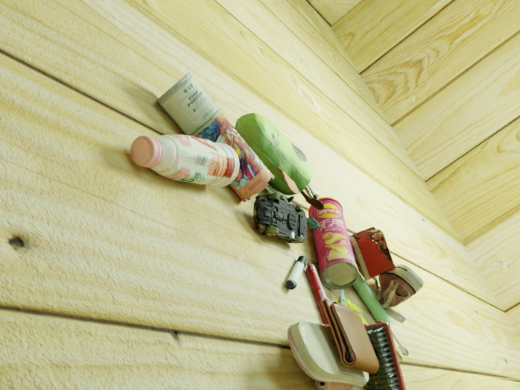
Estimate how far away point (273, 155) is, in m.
1.245
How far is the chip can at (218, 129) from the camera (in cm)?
111.1
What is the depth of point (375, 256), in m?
1.348
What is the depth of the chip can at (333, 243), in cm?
131.7
